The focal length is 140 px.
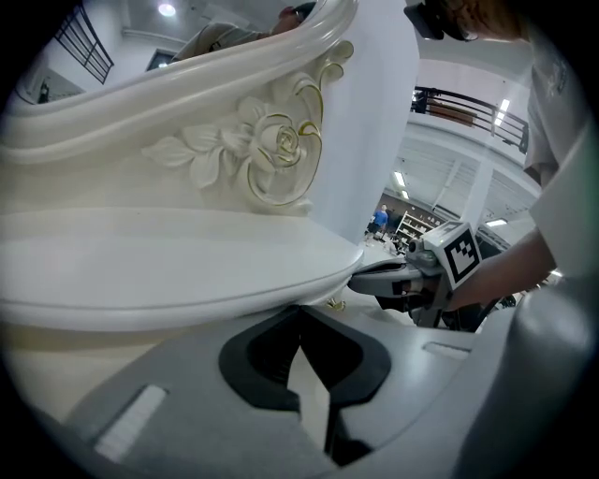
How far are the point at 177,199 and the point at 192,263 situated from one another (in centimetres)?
7.8

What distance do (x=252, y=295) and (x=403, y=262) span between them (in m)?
0.219

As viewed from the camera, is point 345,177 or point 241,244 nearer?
point 241,244

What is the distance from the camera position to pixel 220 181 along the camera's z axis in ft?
0.447

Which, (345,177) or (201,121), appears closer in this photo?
(201,121)

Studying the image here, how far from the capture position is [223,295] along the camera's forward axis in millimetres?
64

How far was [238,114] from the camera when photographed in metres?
0.111

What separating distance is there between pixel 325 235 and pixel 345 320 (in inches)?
5.81

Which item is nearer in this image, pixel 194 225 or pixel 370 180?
pixel 194 225

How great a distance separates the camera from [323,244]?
0.569ft

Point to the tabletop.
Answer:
(168, 267)

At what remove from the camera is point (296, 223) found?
21.6 centimetres

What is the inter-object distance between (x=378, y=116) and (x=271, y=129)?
0.383m

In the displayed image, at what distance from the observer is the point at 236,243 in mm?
119

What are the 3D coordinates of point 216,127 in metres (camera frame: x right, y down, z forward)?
(-0.082, -0.108, 0.106)

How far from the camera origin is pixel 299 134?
0.170 m

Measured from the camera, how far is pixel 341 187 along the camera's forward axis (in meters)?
0.350

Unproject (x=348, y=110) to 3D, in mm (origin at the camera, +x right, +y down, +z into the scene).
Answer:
(100, -262, 225)
